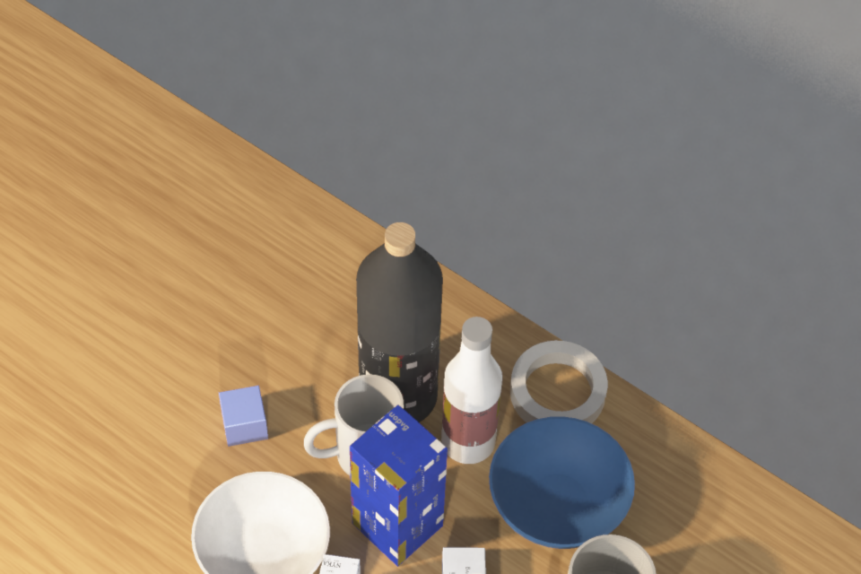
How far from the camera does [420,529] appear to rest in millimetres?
1865

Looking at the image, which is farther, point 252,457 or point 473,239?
point 473,239

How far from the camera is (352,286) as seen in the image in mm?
2082

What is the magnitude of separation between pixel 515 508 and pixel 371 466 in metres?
0.23

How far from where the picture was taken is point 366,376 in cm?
189.1

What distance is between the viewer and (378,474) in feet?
5.76

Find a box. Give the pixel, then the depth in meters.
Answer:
(397, 484), 1.743 meters

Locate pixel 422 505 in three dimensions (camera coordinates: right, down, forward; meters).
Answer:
(-0.008, 0.223, 1.821)

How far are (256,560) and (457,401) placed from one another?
27.4 centimetres

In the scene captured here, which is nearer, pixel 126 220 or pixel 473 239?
pixel 126 220

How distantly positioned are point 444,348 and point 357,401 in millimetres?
154

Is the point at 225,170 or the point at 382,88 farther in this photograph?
the point at 382,88

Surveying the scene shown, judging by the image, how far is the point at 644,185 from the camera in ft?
10.81

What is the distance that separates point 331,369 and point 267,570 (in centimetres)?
25.5

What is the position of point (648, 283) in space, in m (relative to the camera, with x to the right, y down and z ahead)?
(0.388, -0.006, 3.176)

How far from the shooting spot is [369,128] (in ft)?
11.01

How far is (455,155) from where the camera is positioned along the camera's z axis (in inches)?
130.88

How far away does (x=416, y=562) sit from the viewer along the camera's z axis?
1892 millimetres
